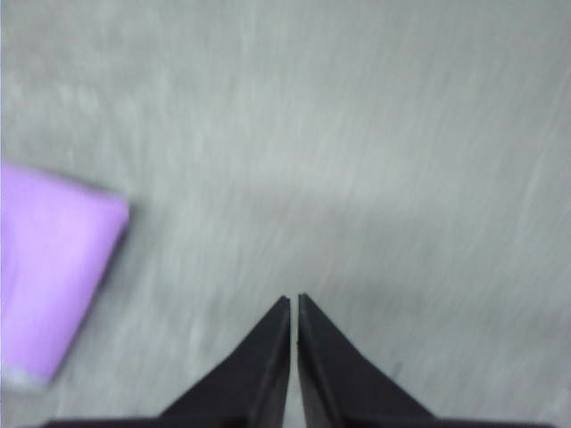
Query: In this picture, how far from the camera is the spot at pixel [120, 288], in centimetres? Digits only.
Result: 29
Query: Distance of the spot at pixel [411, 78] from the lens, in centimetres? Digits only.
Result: 37
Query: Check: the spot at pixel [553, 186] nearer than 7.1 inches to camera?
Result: nope
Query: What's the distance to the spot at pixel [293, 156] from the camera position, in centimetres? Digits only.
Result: 34
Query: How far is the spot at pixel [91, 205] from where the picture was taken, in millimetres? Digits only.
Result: 279
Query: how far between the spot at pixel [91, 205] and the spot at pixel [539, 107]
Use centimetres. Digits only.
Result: 37
